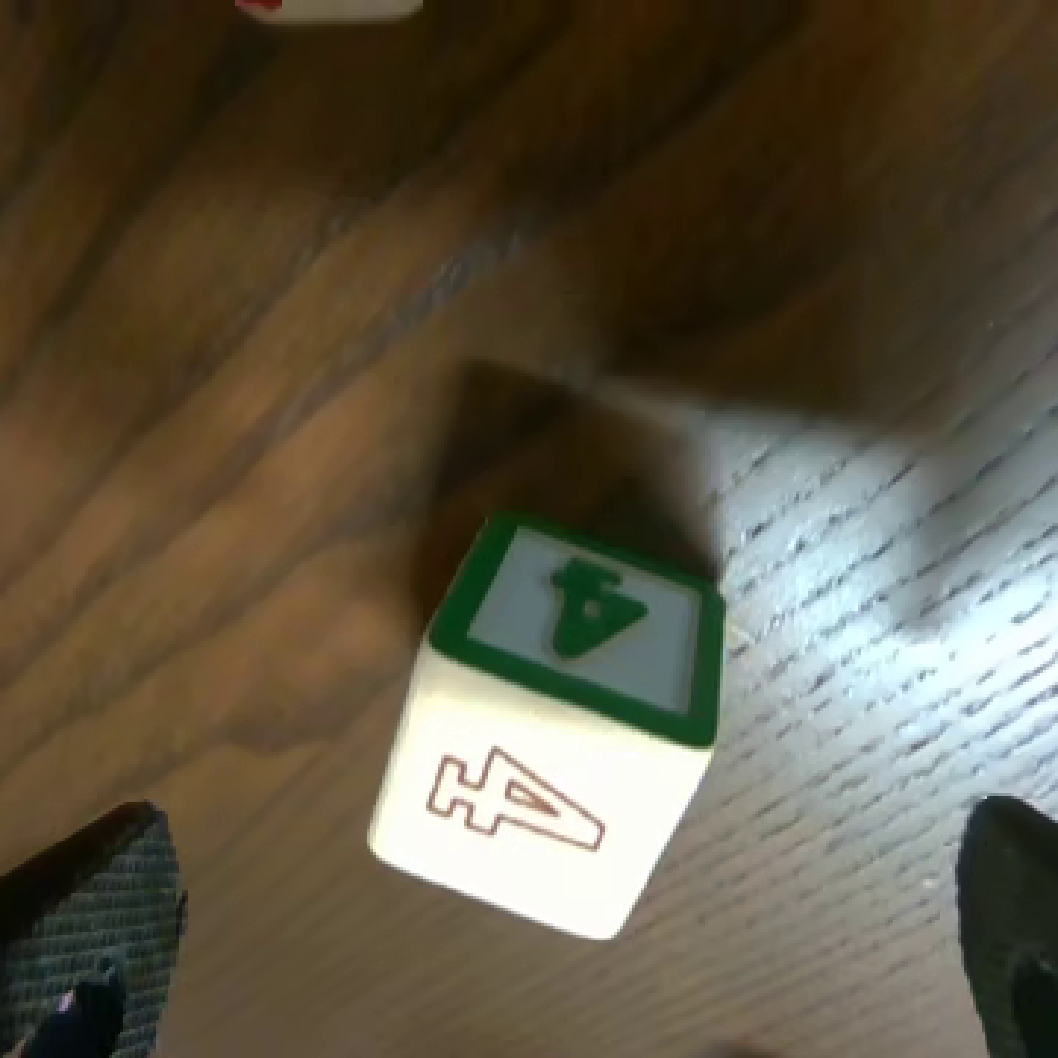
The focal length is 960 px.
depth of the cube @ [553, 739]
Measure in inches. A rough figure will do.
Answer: I'd say 4 inches.
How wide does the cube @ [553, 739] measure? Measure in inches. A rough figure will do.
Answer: roughly 1 inch
